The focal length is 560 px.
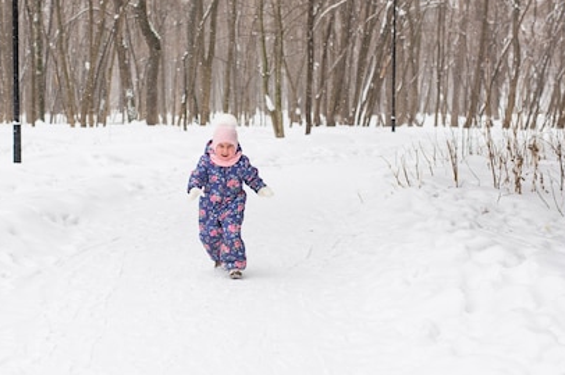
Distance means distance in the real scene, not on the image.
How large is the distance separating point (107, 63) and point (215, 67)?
20.0m

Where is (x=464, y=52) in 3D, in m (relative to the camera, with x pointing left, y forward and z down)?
(-10.16, 32.27, -7.68)

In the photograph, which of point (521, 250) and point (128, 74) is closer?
point (521, 250)

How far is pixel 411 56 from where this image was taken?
79.8ft

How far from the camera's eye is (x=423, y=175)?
9563mm

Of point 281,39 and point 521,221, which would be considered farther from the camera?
point 281,39

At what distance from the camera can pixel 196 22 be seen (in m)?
20.6

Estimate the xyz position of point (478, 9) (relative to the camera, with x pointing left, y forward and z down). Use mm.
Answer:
(-9076, 26691, -8374)

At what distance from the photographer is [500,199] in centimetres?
799

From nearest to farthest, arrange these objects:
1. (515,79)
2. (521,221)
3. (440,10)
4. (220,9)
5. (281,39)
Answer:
(521,221) → (281,39) → (515,79) → (440,10) → (220,9)

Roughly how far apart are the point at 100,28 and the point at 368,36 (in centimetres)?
952

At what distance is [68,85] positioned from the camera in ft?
60.8

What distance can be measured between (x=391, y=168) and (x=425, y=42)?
31.3 meters

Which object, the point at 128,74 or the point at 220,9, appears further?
the point at 220,9

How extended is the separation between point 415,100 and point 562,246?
23012mm

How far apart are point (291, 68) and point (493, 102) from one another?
13059mm

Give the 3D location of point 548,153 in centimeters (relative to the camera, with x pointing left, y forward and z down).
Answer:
(-559, 1236, -74)

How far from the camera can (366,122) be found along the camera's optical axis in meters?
21.9

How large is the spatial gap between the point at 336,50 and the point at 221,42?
17.0m

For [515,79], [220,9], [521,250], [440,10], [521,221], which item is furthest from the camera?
[220,9]

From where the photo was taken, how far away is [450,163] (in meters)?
10.6

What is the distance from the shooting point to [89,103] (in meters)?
18.8

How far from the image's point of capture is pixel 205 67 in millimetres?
19677
